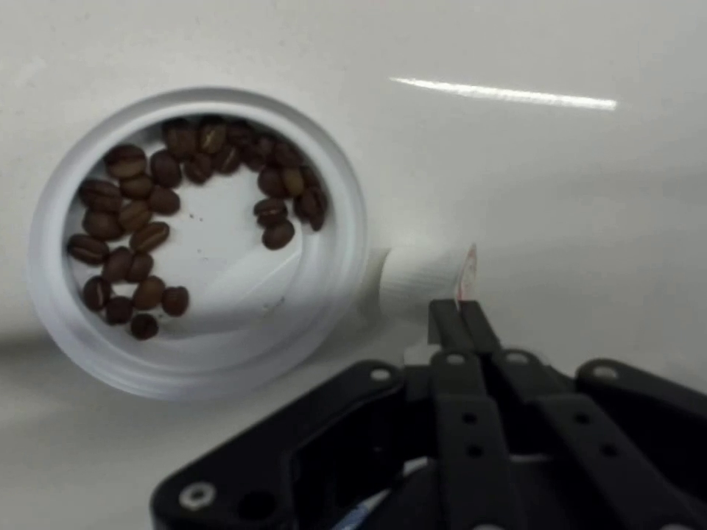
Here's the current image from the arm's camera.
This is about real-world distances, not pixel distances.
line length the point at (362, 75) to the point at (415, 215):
2.1 in
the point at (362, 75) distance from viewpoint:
6.5 in
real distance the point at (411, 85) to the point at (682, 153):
6.0 in
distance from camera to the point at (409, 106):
7.0 in
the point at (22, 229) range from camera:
5.6 in
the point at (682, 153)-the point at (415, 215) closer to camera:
the point at (415, 215)
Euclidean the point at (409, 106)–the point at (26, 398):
5.8 in
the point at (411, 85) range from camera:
6.9 in
